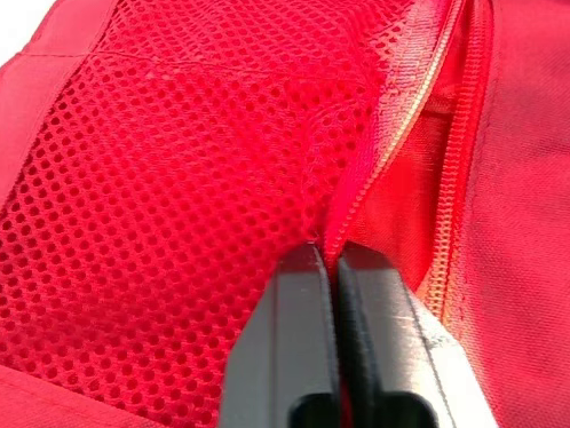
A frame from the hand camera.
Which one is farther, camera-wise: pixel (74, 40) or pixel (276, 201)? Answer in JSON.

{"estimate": "pixel (74, 40)"}

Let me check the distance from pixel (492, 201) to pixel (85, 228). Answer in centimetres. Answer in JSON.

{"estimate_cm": 9.9}

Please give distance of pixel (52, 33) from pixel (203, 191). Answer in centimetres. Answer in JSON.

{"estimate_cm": 9.3}

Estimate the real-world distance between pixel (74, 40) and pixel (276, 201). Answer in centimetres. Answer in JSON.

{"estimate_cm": 9.6}

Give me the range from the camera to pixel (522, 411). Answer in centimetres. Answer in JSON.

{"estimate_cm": 8.4}

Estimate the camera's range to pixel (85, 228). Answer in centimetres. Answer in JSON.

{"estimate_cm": 11.4}

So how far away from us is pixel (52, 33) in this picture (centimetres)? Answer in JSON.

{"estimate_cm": 15.5}

